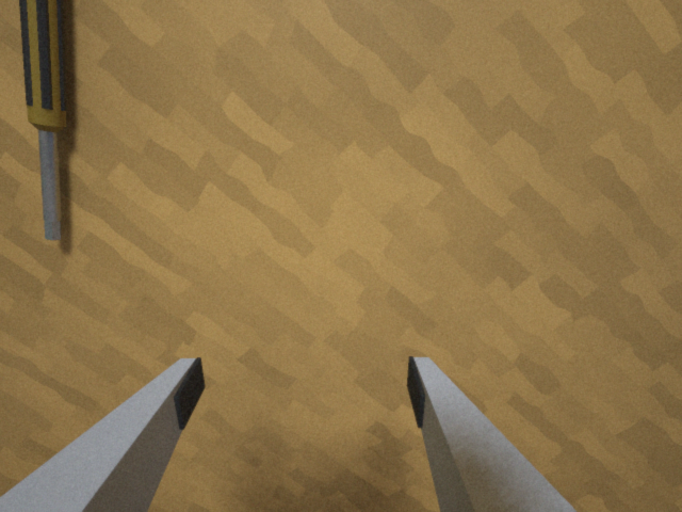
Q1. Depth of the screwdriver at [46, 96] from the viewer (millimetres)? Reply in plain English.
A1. The screwdriver at [46, 96] lies at roughly 160 mm from the camera.

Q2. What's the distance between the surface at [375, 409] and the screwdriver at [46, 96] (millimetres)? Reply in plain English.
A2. The distance from the surface at [375, 409] to the screwdriver at [46, 96] is 232 mm.

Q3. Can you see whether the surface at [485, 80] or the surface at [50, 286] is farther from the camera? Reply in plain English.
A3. Looking at the surface at [485, 80] and the surface at [50, 286], the one further back is the surface at [50, 286].

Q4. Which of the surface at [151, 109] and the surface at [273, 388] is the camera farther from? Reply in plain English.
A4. Of the surface at [151, 109] and the surface at [273, 388], the more remote from the camera is the surface at [273, 388].

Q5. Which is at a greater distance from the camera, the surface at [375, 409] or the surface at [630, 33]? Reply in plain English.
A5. Between the surface at [375, 409] and the surface at [630, 33], the object deeper in the scene is the surface at [375, 409].

